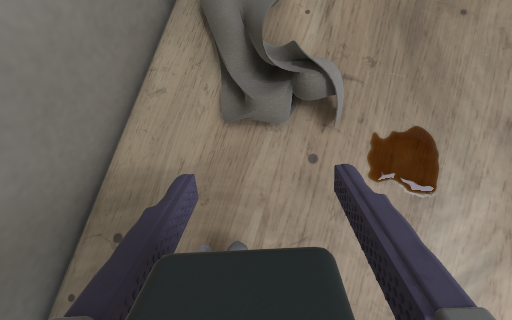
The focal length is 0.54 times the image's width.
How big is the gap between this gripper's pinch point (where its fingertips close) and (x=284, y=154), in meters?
0.17

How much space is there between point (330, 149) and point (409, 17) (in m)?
0.20

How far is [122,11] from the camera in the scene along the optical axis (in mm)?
306

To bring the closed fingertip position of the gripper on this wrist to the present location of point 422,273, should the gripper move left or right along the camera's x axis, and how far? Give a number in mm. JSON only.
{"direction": "right", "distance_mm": 43}

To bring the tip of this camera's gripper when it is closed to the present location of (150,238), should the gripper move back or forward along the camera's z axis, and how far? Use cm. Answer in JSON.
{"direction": "back", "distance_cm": 5.8}

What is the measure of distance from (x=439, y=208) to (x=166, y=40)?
1.280 feet

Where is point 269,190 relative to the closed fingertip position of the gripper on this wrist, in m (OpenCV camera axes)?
(0.011, 0.022, 0.161)

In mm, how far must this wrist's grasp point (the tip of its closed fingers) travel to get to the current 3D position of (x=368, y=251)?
74

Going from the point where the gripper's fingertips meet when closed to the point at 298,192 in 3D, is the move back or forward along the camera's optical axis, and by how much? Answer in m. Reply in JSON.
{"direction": "forward", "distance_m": 0.157}

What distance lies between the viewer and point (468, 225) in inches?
11.94

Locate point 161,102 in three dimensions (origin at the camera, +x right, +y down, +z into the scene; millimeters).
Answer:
(-121, -73, 362)

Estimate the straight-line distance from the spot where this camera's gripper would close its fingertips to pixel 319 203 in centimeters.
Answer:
17.1

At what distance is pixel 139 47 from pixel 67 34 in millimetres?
106

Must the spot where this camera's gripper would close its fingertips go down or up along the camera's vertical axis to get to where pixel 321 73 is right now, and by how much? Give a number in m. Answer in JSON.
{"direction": "up", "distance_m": 0.102}

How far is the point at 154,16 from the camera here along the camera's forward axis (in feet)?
1.18

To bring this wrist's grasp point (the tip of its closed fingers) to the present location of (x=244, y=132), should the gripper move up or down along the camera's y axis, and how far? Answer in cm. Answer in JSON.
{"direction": "up", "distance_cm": 4.6}

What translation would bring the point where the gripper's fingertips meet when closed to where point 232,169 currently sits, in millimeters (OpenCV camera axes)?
(-33, -2, 169)

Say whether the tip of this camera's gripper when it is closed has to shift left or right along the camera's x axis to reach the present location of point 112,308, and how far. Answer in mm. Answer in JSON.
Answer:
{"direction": "left", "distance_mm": 46}

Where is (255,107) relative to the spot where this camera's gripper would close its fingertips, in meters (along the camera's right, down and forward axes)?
(-0.006, -0.071, 0.145)

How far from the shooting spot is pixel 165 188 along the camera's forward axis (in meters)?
0.34
